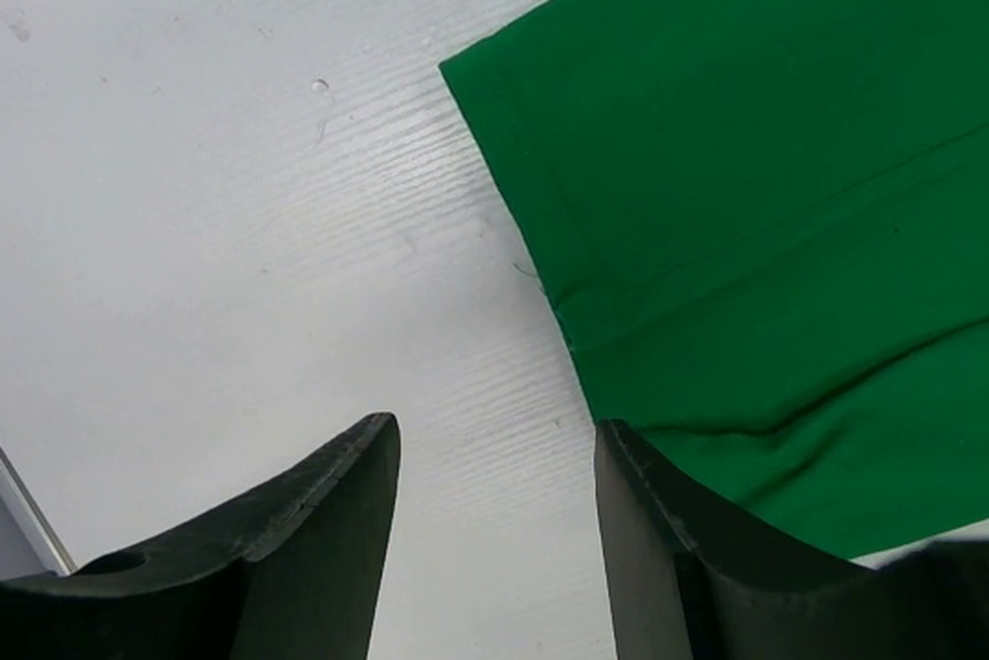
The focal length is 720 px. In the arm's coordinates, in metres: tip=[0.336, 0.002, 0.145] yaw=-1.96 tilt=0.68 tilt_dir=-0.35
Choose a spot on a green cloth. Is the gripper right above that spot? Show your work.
Green cloth: at (800, 153)
Spot straight below the gripper: (521, 327)
Offset right in the picture ≈ 0.099 m
Offset up in the picture ≈ 0.064 m
Picture right, in the arm's axes = (cos(yaw), sin(yaw)) = (cos(-1.96), sin(-1.96)) = (-0.379, -0.925)
Picture up, in the arm's axes = (-sin(yaw), cos(yaw)) = (0.925, -0.379)
Move = offset right × picture right + offset up × picture up = 0.099 × (-0.379, -0.925) + 0.064 × (0.925, -0.379) = (0.022, -0.116) m
Goal = tip + move = (0.336, 0.002) + (0.022, -0.116) = (0.358, -0.114) m
Length of the move = √(0.022² + (-0.116)²) = 0.118 m
Lined up (within 0.02 m)? 0.118 ≥ 0.02, so no
